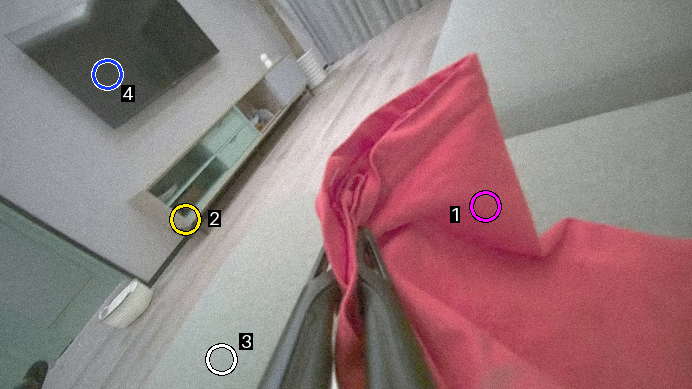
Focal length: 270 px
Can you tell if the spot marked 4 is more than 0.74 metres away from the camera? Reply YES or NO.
YES

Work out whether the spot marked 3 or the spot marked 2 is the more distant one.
the spot marked 2

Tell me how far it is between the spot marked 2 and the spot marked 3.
1.85 metres

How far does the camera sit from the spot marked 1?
0.12 metres

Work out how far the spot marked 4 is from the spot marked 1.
2.55 metres

